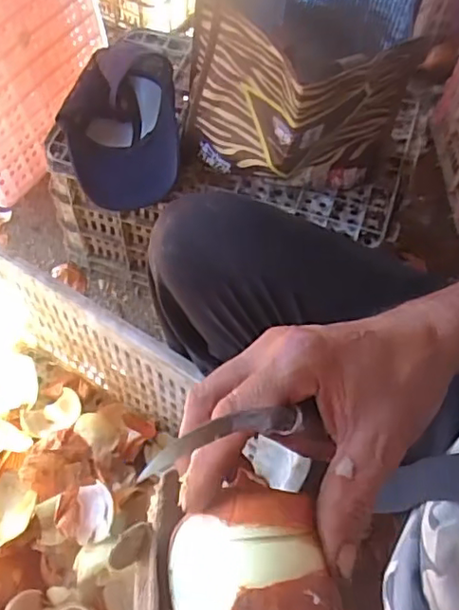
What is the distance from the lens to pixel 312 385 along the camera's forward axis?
0.917ft

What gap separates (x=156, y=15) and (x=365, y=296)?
0.895 metres

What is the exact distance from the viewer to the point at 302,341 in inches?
11.14

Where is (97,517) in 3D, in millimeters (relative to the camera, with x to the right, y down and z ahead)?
(-158, 252, 697)

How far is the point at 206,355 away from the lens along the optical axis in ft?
1.752

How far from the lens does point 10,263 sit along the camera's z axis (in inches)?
26.51

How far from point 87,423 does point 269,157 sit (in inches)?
15.94

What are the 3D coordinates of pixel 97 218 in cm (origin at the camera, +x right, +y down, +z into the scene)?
(-19.6, -12.8, 84.5)

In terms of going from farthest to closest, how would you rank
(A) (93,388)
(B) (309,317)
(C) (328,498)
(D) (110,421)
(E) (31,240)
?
(E) (31,240) → (A) (93,388) → (D) (110,421) → (B) (309,317) → (C) (328,498)

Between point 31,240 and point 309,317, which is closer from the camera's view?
point 309,317

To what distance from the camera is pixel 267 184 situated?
77.4 cm

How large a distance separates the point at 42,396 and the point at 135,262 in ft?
0.824

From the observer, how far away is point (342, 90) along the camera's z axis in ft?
1.862

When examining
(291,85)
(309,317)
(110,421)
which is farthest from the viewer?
(110,421)

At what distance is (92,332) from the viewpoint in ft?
2.292

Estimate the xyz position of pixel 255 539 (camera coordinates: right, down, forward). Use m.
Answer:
(0.010, 0.098, 0.255)

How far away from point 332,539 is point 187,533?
0.065m

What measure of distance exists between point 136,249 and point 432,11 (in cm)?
69.6

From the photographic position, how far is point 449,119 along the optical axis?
1039 millimetres

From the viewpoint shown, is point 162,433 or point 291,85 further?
point 162,433

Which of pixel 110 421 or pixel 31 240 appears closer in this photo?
pixel 110 421

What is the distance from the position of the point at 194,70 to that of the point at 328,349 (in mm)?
552

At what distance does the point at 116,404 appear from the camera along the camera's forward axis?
0.839 meters
